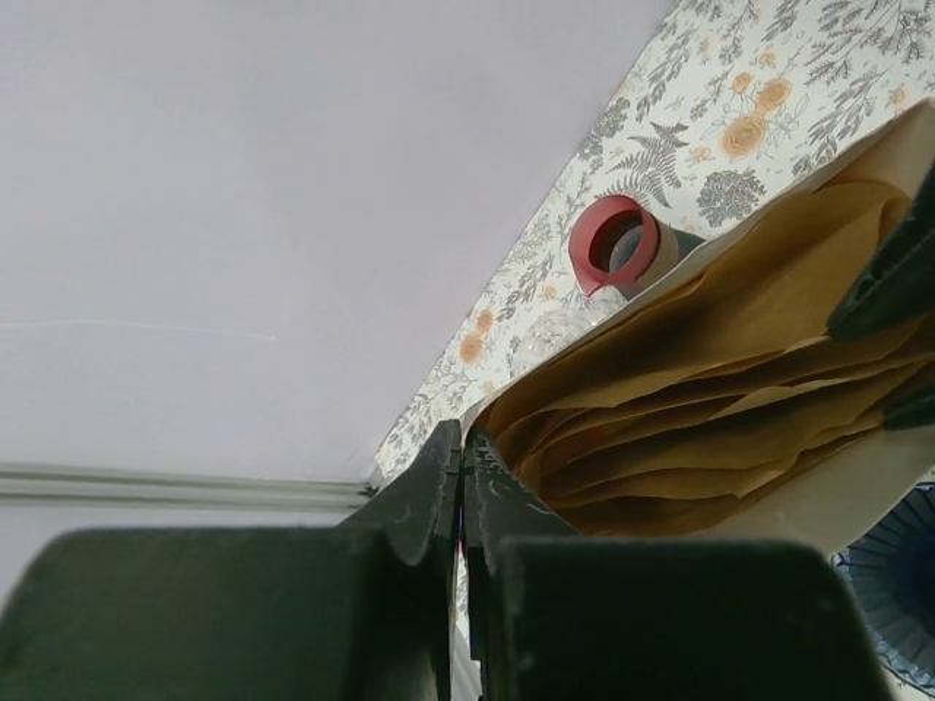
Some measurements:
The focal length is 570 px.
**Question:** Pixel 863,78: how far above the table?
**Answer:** 0.0 centimeters.

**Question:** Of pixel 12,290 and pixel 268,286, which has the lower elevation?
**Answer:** Pixel 268,286.

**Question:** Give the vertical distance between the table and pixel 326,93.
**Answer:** 29.5 centimeters.

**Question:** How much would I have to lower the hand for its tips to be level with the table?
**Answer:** 39.6 centimeters.

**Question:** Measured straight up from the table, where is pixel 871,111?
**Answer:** 0.0 centimeters.

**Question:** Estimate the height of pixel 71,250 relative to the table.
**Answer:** 43.6 centimeters.

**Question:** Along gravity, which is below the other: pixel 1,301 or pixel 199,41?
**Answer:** Pixel 199,41.

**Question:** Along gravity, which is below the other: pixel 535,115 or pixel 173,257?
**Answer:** Pixel 535,115.

